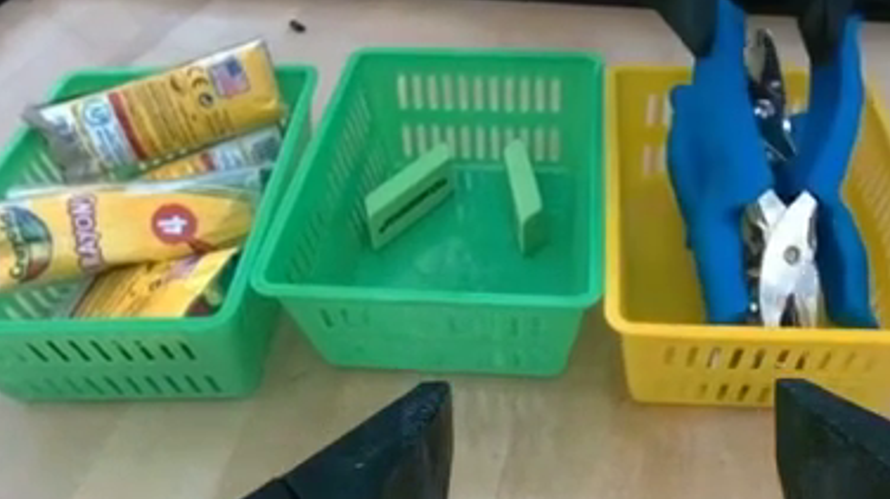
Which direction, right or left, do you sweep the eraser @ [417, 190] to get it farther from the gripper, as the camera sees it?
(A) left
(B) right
(A) left

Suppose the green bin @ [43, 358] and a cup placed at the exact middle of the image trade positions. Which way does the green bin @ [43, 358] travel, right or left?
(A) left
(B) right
(B) right

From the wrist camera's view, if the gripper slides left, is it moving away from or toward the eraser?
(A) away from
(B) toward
(B) toward

